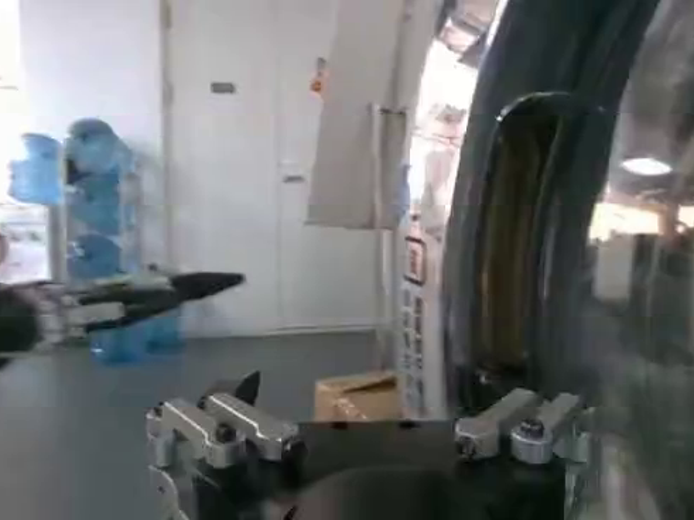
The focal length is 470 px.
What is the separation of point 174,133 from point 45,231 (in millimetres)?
853

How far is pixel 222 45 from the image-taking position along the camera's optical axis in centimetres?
268.7

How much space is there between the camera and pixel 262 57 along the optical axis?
8.969ft

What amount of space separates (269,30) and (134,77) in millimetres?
806

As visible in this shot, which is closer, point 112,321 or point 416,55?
point 112,321

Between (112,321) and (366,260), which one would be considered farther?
(366,260)

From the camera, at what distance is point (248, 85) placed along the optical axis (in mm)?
2727

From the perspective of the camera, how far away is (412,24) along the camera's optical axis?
1300 mm

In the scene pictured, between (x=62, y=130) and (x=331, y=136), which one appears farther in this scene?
(x=62, y=130)

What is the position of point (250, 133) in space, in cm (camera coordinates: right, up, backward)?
(-56.4, 73.9, -274.8)

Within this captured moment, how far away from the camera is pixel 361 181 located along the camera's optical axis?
1.385 m

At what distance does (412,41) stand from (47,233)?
1998mm

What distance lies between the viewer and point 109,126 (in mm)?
2581

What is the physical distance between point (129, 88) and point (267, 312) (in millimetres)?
1492

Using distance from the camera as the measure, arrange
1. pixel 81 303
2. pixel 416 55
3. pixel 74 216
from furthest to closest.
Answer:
pixel 74 216 > pixel 416 55 > pixel 81 303

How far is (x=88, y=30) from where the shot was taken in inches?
100.77

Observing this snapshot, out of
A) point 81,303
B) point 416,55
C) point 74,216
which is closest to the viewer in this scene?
point 81,303

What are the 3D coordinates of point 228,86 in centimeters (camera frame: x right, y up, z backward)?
(-68.7, 99.7, -270.6)

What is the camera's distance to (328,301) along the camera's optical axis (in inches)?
114.10

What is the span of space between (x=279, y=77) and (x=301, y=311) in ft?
4.587

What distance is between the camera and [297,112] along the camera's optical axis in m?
2.796

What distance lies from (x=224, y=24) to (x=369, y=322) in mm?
1950

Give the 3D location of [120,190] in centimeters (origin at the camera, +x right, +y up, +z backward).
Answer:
(-121.2, 37.4, -249.2)
